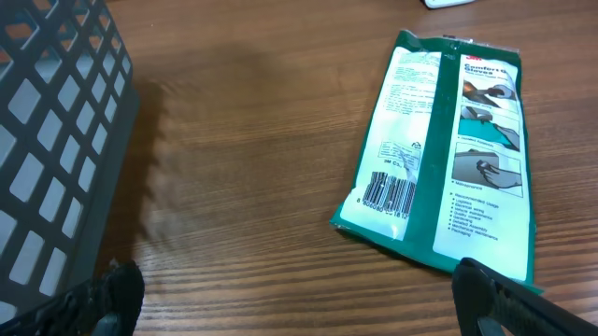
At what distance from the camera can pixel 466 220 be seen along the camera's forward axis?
218mm

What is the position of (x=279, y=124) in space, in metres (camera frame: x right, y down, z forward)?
(-0.022, -0.046, 0.314)

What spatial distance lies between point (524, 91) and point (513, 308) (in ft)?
1.075

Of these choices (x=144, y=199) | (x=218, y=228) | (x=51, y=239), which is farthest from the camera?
(x=144, y=199)

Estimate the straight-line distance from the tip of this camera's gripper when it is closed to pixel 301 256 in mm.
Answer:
136

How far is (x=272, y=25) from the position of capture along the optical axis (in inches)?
17.20

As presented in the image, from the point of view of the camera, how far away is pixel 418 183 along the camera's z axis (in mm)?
238

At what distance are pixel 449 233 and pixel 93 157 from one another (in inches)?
10.90

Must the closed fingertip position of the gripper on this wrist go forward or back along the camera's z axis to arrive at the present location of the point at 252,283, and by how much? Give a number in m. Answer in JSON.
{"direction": "forward", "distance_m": 0.124}

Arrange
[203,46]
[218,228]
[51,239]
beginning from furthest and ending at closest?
[203,46]
[218,228]
[51,239]

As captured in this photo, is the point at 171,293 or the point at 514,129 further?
the point at 514,129

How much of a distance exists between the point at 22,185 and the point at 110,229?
0.101m

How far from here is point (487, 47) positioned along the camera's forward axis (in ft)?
1.134

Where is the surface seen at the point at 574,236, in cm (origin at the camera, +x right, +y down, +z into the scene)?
(20.0, 4.9, 21.9)

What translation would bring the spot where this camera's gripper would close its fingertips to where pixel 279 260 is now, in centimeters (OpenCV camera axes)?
(-1.5, 3.5, 13.2)

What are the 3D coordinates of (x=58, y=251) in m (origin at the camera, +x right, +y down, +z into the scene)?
(-0.152, 0.052, 0.188)

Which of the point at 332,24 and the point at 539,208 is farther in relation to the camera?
the point at 332,24

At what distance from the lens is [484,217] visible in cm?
21.8

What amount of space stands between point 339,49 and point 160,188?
26.9cm

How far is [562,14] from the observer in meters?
0.395

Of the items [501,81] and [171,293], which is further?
[501,81]

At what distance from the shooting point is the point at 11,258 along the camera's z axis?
15.2 cm

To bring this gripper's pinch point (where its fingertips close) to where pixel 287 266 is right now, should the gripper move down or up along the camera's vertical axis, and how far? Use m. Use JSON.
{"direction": "down", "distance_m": 0.038}

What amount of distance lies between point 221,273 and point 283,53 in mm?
283

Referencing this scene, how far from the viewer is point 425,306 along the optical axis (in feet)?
0.656

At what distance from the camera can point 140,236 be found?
0.249 meters

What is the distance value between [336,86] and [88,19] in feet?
0.778
